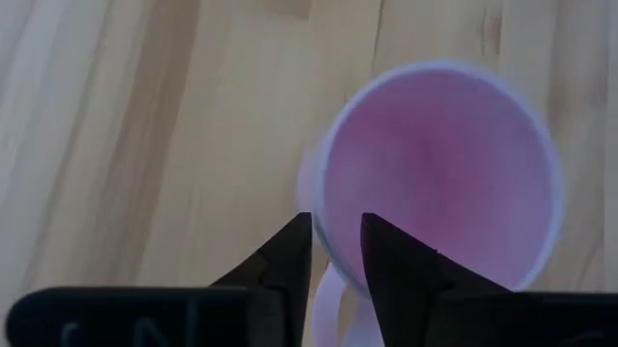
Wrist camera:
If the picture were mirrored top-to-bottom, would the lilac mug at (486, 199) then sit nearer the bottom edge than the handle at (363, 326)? yes
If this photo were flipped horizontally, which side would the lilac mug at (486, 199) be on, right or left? left
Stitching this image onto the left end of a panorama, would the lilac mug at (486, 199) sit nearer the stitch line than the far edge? yes
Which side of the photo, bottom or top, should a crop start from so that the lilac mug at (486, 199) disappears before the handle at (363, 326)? top
